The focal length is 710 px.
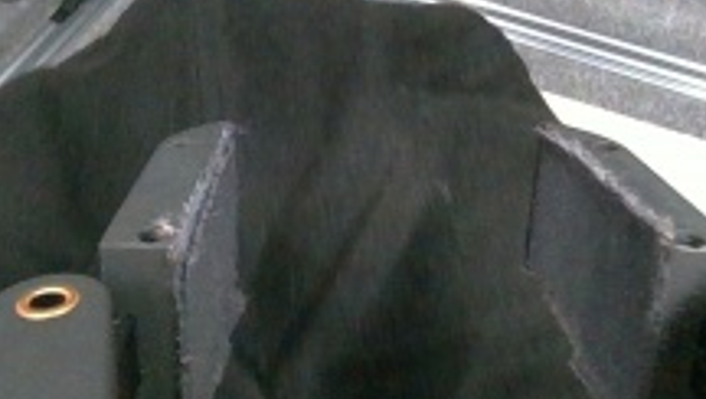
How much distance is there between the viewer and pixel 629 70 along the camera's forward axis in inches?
53.55

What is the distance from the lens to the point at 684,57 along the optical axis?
4.533 feet

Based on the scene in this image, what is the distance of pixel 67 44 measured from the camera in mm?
1380

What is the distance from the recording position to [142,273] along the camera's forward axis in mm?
75

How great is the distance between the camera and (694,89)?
1.340 m

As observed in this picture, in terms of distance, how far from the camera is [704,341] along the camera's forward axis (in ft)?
0.259

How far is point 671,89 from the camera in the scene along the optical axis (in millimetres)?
1339

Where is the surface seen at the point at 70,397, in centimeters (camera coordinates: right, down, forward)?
(-2.3, 1.6, 5.7)

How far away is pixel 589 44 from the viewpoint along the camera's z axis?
139.7 cm

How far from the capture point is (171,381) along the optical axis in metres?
0.078

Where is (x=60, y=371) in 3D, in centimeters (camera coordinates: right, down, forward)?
(-2.5, 1.4, 6.0)
